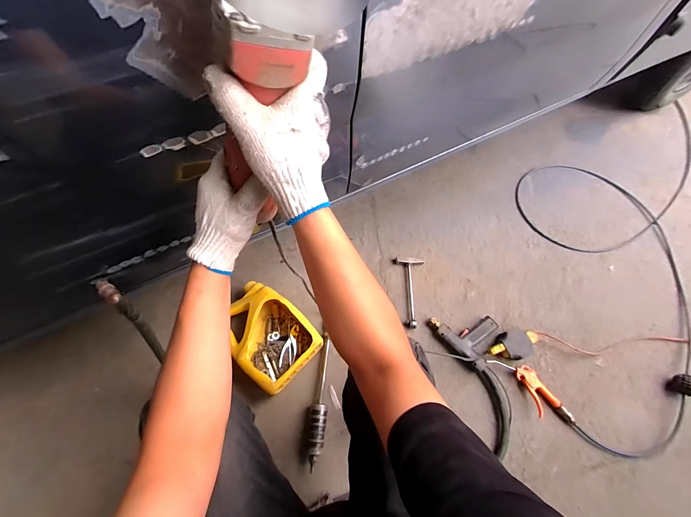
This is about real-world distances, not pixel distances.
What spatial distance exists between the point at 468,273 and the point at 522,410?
0.425m

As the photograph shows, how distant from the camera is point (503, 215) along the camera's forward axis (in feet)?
3.690

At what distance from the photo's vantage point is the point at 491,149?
1.247 metres

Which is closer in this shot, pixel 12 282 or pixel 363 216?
pixel 12 282

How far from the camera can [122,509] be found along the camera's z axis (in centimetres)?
25.7

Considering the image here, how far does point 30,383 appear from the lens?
0.799 m

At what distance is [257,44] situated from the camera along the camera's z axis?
0.203m

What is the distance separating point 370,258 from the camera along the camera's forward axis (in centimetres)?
102.8

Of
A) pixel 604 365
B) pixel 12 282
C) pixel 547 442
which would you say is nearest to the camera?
pixel 12 282

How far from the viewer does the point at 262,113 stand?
0.234m

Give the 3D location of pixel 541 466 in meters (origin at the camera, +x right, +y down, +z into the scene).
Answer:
(0.524, 0.558, 0.779)

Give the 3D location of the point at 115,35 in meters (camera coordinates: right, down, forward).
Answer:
(-0.187, -0.182, 0.237)

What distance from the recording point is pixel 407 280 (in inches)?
38.51

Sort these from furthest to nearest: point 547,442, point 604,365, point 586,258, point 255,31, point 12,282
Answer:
1. point 586,258
2. point 604,365
3. point 547,442
4. point 12,282
5. point 255,31

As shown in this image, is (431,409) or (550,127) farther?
(550,127)

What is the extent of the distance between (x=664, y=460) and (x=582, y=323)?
14.95 inches

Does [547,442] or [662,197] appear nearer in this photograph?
[547,442]

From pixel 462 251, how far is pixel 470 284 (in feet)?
0.413

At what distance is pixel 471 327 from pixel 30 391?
126.7 centimetres

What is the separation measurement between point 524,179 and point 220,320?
4.321ft

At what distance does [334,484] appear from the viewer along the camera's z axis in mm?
743

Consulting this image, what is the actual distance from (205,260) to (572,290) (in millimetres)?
1162

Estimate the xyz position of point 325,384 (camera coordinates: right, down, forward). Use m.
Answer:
(-0.058, 0.358, 0.828)
